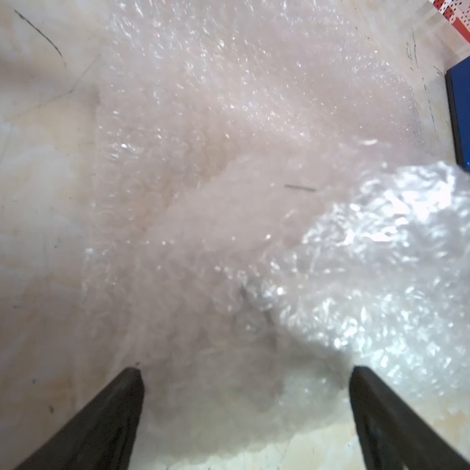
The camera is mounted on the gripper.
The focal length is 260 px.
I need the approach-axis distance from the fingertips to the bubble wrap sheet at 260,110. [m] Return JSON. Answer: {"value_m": 0.128}
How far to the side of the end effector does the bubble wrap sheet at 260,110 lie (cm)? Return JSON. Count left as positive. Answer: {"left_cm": -1.1}
